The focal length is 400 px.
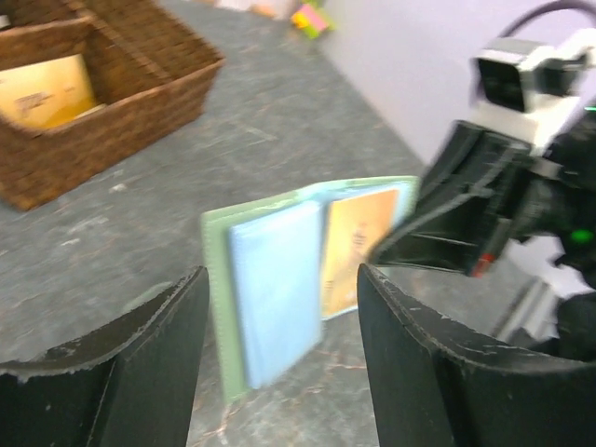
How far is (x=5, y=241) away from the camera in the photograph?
277 millimetres

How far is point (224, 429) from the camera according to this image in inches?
10.97

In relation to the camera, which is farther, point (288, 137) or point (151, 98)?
point (288, 137)

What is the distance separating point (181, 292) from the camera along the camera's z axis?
0.113 meters

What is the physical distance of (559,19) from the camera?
2.076 feet

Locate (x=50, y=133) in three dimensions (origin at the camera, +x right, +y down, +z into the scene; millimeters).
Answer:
(-162, -59, 258)

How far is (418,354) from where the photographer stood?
0.077 metres

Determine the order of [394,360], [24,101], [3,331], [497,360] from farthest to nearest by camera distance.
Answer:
[24,101], [3,331], [394,360], [497,360]

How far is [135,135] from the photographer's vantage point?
1.205 ft

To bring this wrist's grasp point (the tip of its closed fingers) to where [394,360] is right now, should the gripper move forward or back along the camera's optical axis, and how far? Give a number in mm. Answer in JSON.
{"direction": "back", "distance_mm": 55}

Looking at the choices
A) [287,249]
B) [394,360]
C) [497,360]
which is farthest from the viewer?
[287,249]

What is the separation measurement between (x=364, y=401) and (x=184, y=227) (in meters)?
0.225

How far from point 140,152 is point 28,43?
0.412ft

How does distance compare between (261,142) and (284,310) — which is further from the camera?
(261,142)

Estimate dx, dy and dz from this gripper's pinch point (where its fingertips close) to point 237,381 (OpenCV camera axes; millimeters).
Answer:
(-27, 66, 66)

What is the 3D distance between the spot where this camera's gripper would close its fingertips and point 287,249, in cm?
5.5

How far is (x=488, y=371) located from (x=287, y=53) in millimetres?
775

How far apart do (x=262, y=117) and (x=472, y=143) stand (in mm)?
341

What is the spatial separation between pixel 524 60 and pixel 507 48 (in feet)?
0.065

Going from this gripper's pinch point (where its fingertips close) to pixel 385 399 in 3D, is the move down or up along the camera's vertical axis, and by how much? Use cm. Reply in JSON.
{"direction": "down", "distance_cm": 2.7}

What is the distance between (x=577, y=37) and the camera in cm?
25.2

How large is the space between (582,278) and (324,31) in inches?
29.54

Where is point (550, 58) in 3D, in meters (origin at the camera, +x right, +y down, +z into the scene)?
(0.157, -0.103, 0.253)

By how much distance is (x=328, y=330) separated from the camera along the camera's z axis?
0.385 meters

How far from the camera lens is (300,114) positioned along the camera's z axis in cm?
62.6

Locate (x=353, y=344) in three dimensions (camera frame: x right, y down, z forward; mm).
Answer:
(54, 117, 391)

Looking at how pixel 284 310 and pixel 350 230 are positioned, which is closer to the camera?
pixel 284 310
